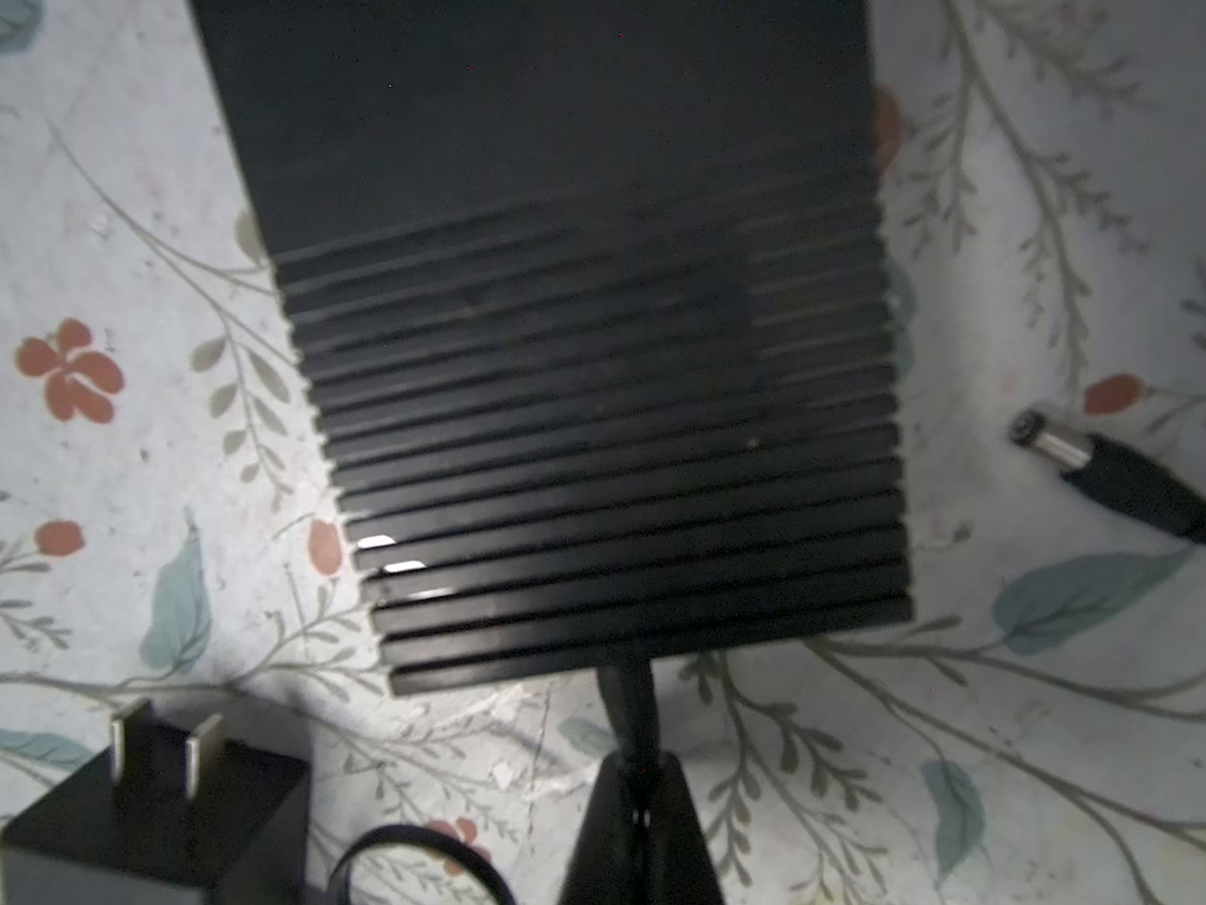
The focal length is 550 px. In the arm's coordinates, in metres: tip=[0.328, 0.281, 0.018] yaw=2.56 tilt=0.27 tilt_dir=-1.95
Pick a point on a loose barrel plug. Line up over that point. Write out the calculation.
Loose barrel plug: pixel (1072, 461)
Where the gripper would land: (639, 752)
Gap right in the image: about 0.065 m
Gap up in the image: about 0.054 m
Image right, in the arm's axes = (cos(yaw), sin(yaw)) = (cos(2.56), sin(2.56)) = (-0.836, 0.549)
Image up, in the arm's axes = (-sin(yaw), cos(yaw)) = (-0.549, -0.836)
Move = gap right * image right + gap up * image up = 0.065 * (-0.836, 0.549) + 0.054 * (-0.549, -0.836) = (-0.084, -0.009) m
Goal = tip + move = (0.328, 0.281) + (-0.084, -0.009) = (0.244, 0.272) m
Length of the move = sqrt((-0.084)^2 + (-0.009)^2) = 0.084 m
Lined up to begin with (within 0.02 m)? 0.084 >= 0.02, so no
